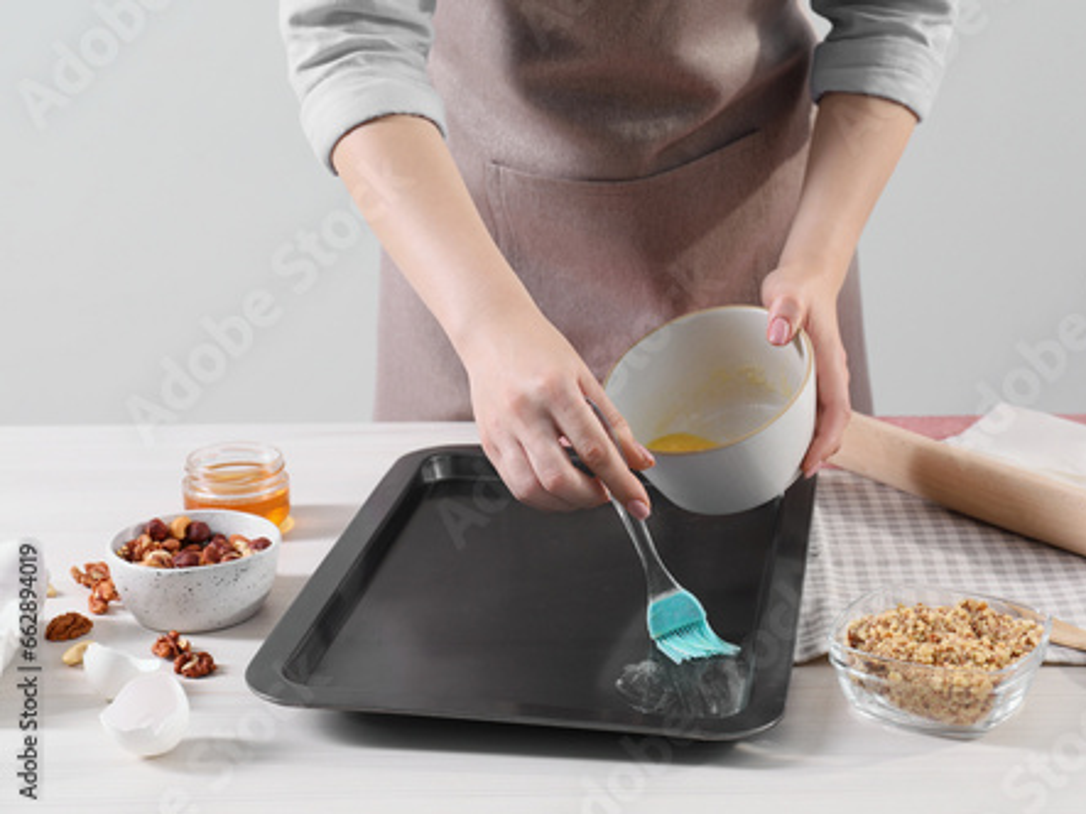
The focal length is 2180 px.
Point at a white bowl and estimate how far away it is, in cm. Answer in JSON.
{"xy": [719, 405], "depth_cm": 139.9}
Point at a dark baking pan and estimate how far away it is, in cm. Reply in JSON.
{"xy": [538, 609], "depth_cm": 132.1}
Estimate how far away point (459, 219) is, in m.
1.37
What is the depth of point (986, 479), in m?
1.45
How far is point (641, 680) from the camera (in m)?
1.23
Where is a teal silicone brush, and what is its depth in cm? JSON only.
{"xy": [668, 594], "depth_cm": 128.8}
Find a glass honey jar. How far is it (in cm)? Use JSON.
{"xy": [239, 481], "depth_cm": 145.2}
